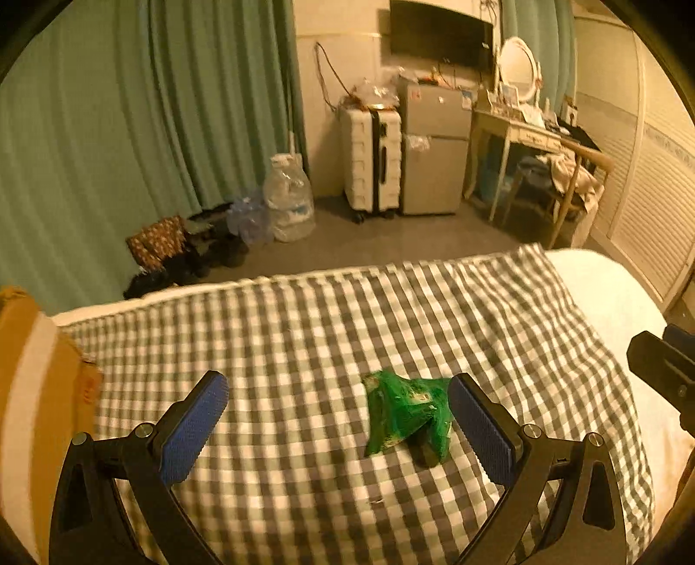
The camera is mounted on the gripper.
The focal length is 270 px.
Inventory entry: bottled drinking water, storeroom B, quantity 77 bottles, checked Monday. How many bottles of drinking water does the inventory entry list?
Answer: 77 bottles
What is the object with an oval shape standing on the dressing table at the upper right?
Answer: A mirror
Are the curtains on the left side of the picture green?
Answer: Yes, they are green.
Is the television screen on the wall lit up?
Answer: No, the screen is dark.
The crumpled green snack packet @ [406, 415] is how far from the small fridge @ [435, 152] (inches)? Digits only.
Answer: 54.3
